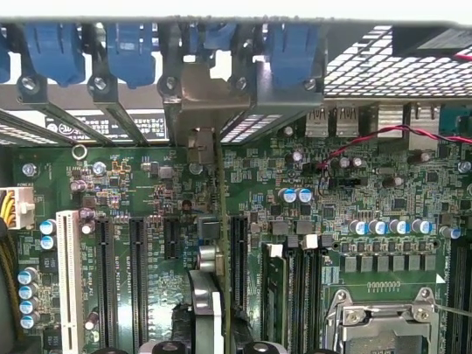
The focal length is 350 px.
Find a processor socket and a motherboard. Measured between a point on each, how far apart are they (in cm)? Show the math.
Processor socket: pixel (391, 336), depth: about 22.1 cm
Motherboard: pixel (341, 248), depth: about 21.7 cm
Gap in the image plane: about 6.8 cm
Depth gap = 22.1 - 21.7 = 0.4 cm
Straight-line distance = sqrt(gap in the image plane^2 + depth gap^2) = sqrt(6.8^2 + 0.4^2) = 6.8 cm
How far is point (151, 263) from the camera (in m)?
0.21
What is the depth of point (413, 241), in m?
0.22
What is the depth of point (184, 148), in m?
0.21
